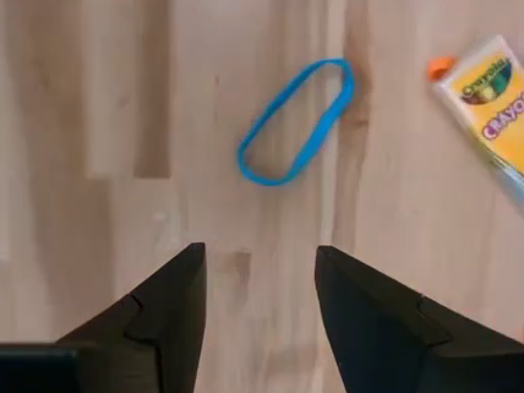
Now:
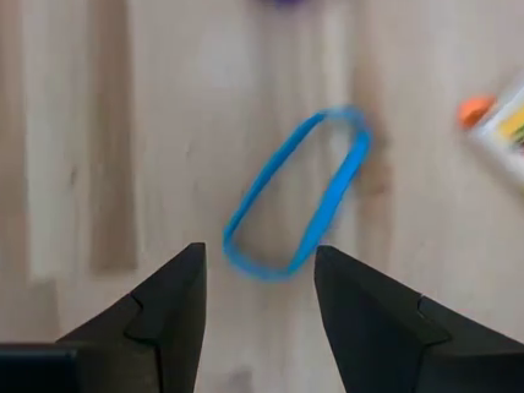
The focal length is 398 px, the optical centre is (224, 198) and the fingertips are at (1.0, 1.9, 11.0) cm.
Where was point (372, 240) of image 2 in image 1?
[350, 162]
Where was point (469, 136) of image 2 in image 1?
[433, 87]
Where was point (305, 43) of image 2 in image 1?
[313, 1]
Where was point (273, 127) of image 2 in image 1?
[282, 69]
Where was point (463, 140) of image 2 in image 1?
[428, 89]
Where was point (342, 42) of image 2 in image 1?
[343, 3]
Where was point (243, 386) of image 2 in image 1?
[243, 265]
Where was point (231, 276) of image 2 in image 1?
[240, 181]
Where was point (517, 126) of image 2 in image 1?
[467, 83]
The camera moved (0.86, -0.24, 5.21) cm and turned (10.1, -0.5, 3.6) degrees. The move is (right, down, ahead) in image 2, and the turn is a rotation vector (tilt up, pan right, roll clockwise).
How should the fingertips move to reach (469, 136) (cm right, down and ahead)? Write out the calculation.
Same point in image 1: (433, 87)
Lens distortion: small
Corrected for the turn = (433, 87) rotated by (-10.1, 0.5, -3.6) degrees = (425, 147)
Parallax in x = 425 - 469 = -44 px
Pixels from centre = 425 - 224 = 201 px
Depth = (focal length * move right - pixels from centre * move ahead) / parallax = (398 * 0.86 - 201 * 5.21) / (-44) = (342.28 - 1047.21) / (-44) = -704.93 / (-44) = 16.0 cm
Right of the camera = (x - centre x) * depth / focal length = (469 - 224) * 16.0 / 398 = 9.8 cm
Down from the camera = (y - centre y) * depth / focal length = (136 - 198) * 16.0 / 398 = -2.5 cm
From the fingertips = (right, down, depth) - fingertips = (9.8, -2.5, 16.0) - (1.0, 1.9, 11.0) = (8.8, -4.4, 5.0) cm
Is that point where the fingertips would close? no
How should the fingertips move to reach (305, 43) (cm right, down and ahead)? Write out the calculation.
Same point in image 1: (313, 1)
Lens distortion: small
Corrected for the turn = (313, 1) rotated by (-10.1, 0.5, -3.6) degrees = (301, 77)
Parallax in y = 77 - 43 = 34 px
Pixels from centre = 77 - 198 = -121 px
Depth = (focal length * move down - pixels from centre * move ahead) / parallax = (398 * (-0.24) - (-121) * 5.21) / 34 = (-95.52 - (-630.41)) / 34 = 534.89 / 34 = 15.7 cm
Right of the camera = (x - centre x) * depth / focal length = (305 - 224) * 15.7 / 398 = 3.2 cm
Down from the camera = (y - centre y) * depth / focal length = (43 - 198) * 15.7 / 398 = -6.1 cm
From the fingertips = (right, down, depth) - fingertips = (3.2, -6.1, 15.7) - (1.0, 1.9, 11.0) = (2.2, -8.0, 4.7) cm
Is that point where the fingertips would close? no
